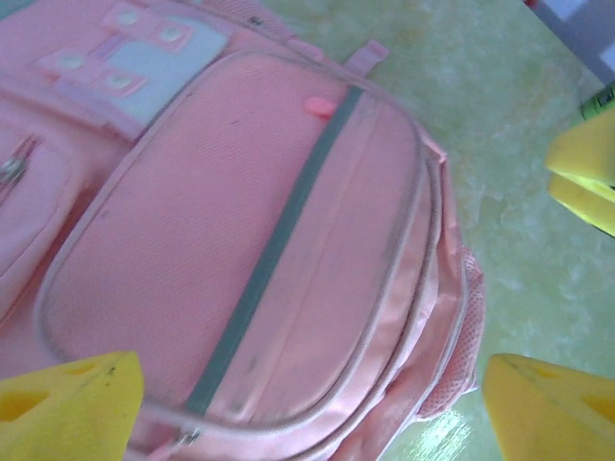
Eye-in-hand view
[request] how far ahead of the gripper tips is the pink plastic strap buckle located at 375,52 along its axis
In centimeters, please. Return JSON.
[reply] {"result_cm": 40.2}
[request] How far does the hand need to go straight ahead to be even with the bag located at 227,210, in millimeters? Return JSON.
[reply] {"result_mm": 118}
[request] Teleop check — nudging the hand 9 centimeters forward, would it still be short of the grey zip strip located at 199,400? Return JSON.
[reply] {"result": false}
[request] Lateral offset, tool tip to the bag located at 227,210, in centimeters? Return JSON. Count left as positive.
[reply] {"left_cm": 4.8}
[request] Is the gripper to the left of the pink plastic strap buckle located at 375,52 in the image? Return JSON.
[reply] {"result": true}
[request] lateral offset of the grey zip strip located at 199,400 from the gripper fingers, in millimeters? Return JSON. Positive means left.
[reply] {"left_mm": 50}
